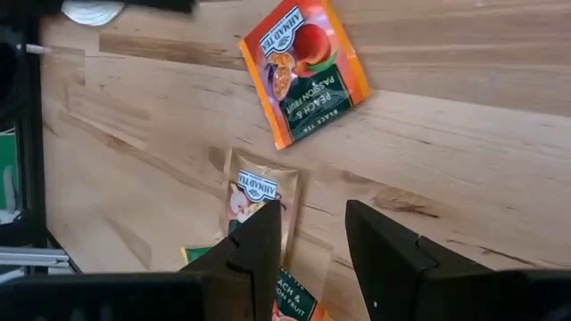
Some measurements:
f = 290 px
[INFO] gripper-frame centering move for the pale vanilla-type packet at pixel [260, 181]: 1.1 inches to the left and 0.8 inches down.
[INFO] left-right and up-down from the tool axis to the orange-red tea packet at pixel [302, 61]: 0.2 inches to the left and 2.0 inches up.
